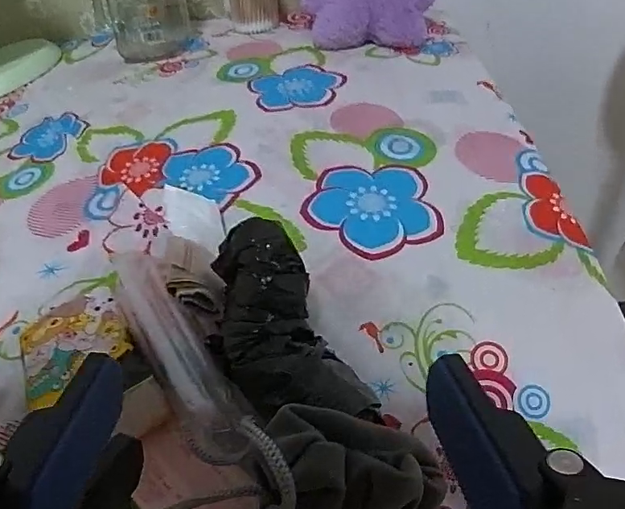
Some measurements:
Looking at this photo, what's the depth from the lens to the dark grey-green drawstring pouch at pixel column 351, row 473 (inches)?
4.7 in.
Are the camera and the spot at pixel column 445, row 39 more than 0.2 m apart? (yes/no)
Yes.
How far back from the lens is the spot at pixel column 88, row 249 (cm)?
27.1 cm.
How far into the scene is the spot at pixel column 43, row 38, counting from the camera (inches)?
23.4 in.
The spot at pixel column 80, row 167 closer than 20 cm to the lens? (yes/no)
No.
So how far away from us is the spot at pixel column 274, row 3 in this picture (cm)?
52.1 cm.
